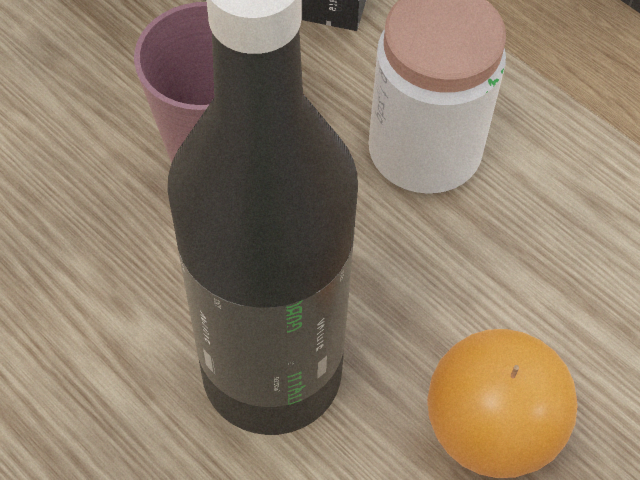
<question>Give me the range from the camera to the bottle located at [264, 226].</question>
<answer>42.0 centimeters</answer>
<question>Depth-wise, the jar located at [435, 91] or pixel [263, 321]: which comes first?</question>
<answer>pixel [263, 321]</answer>
<question>How far from the camera would you say pixel [451, 448] is?</question>
<answer>55.2 centimeters</answer>
<question>Let me know the depth of pixel [54, 67].</question>
<answer>71.1 centimeters</answer>
<question>What is the Euclidean distance between pixel [451, 448] and the bottle located at [264, 226]?</question>
<answer>19.0 centimeters</answer>
<question>Tell me the distance between the camera and pixel [318, 344].</question>
<answer>51.3 centimeters</answer>
<question>Please report the distance between the lens and pixel [506, 0].</question>
<answer>176.1 centimeters</answer>
<question>Nearer to camera: pixel [343, 151], or pixel [344, 366]?</question>
<answer>pixel [343, 151]</answer>
